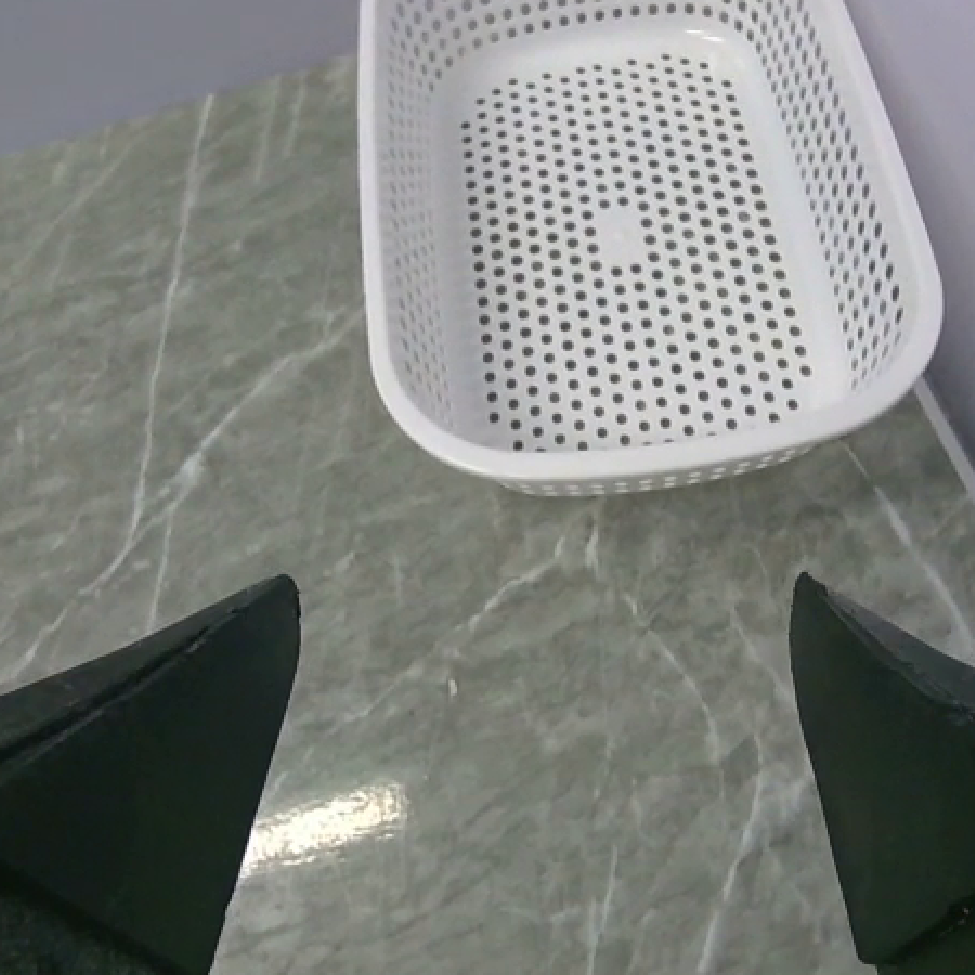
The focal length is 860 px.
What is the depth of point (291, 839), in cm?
37.1
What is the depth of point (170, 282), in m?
0.497
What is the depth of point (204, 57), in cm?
53.6
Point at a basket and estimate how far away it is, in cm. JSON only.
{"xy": [651, 271], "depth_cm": 46.0}
